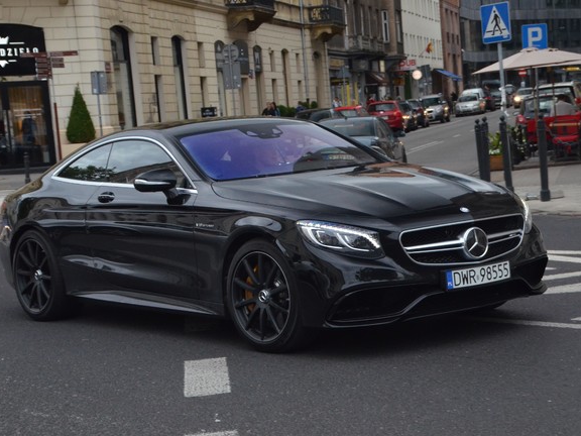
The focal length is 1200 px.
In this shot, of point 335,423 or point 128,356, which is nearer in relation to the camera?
point 335,423

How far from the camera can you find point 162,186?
7492 mm

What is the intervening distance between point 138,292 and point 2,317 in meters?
1.77

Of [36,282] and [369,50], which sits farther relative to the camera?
[369,50]

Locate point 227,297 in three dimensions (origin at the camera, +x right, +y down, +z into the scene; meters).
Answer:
(-0.37, 0.47, 7.16)

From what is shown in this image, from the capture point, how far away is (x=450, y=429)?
5.06 meters

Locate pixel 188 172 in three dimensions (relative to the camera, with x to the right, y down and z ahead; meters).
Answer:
(-0.65, -0.29, 7.63)

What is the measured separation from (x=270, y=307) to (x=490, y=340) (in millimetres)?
1273

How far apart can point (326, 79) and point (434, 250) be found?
57749 millimetres

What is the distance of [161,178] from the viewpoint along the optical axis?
758 centimetres

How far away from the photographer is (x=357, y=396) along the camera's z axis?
5812 millimetres

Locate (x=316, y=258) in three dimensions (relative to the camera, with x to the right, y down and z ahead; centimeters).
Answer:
(14, 22, 655)

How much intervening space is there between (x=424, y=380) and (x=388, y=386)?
18 centimetres

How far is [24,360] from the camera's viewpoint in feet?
24.3

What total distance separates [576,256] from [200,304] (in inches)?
171

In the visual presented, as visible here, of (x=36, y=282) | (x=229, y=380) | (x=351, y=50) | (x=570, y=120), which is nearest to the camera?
(x=229, y=380)

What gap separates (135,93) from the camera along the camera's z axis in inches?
1569

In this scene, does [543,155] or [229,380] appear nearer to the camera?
[229,380]

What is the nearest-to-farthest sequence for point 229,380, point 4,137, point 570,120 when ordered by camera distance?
point 229,380, point 570,120, point 4,137

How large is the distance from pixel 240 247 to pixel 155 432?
6.16 feet

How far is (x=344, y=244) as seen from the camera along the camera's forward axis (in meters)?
6.54

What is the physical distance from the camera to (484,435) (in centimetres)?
494

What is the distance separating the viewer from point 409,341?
7.07 m
